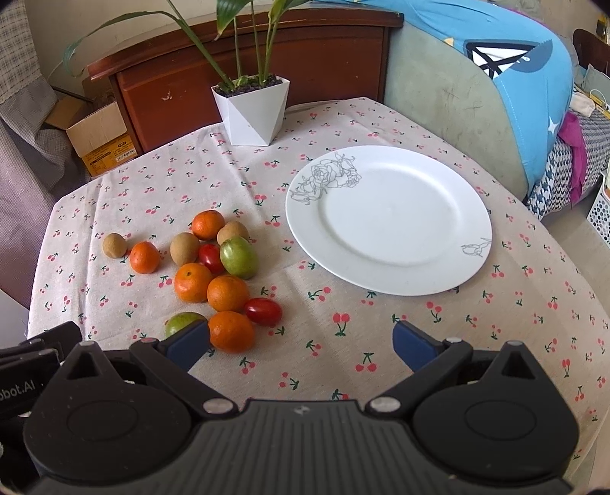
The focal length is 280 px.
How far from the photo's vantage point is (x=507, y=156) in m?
0.300

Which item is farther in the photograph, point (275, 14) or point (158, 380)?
point (275, 14)

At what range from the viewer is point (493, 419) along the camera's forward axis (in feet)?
0.143

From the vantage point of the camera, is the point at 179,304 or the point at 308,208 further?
the point at 308,208

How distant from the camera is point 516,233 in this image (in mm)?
245

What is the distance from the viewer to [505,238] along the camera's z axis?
0.797 ft

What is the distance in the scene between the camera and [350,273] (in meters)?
0.216

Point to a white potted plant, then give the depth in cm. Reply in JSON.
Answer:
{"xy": [254, 114], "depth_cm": 32.3}

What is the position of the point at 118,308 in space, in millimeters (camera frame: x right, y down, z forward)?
(-164, 48, 214)

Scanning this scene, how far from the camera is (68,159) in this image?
0.401 m

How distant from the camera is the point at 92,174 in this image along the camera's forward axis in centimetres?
46.5

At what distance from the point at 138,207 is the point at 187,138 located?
153mm

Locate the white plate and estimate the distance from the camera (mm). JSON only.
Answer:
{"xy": [389, 221], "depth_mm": 260}

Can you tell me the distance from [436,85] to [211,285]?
442mm

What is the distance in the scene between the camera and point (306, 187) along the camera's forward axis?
0.282 metres

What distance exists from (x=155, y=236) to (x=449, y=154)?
1.241 feet

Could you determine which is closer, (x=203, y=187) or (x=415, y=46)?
(x=203, y=187)

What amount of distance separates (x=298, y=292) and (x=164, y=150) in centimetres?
31.9

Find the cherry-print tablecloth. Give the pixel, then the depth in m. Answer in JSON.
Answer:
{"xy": [381, 343], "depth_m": 0.193}

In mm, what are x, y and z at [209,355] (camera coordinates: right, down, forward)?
(-67, 74, 193)
